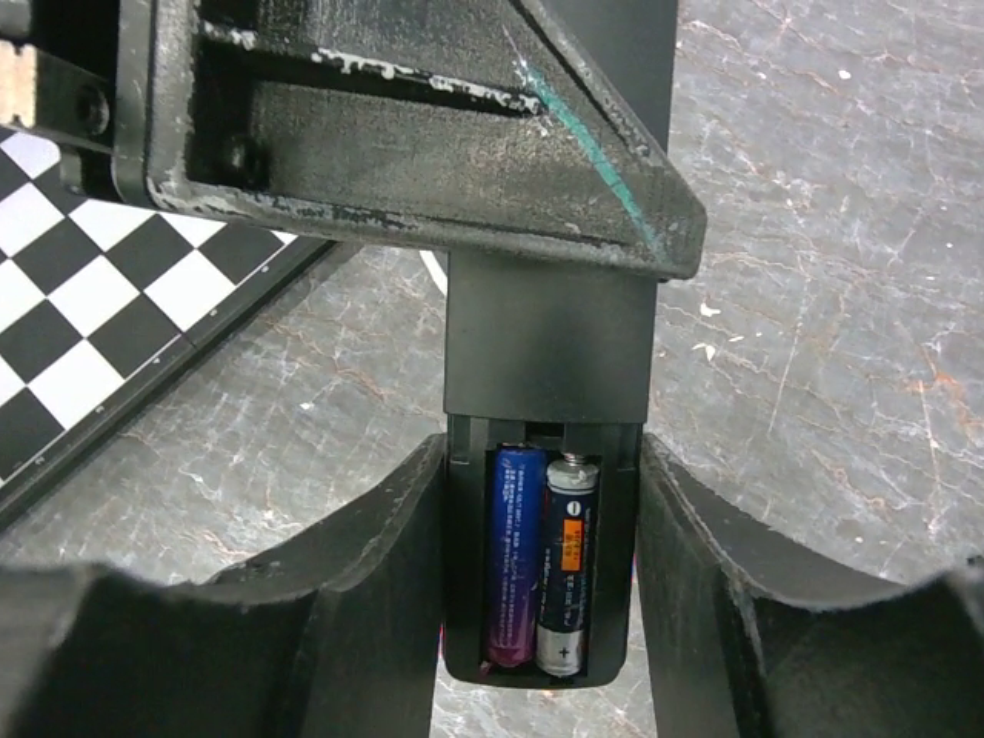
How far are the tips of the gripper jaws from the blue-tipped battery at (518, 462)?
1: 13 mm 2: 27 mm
2: 27 mm

